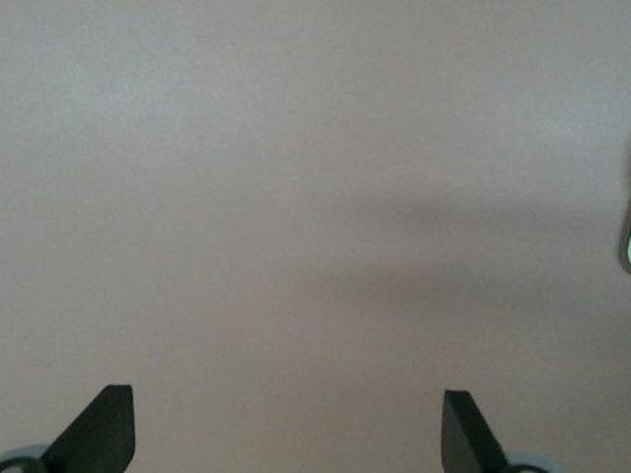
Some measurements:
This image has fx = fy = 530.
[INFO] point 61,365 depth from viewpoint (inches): 24.4
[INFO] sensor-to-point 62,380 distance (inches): 24.6
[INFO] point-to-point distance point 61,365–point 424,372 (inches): 17.0
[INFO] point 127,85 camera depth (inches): 22.6
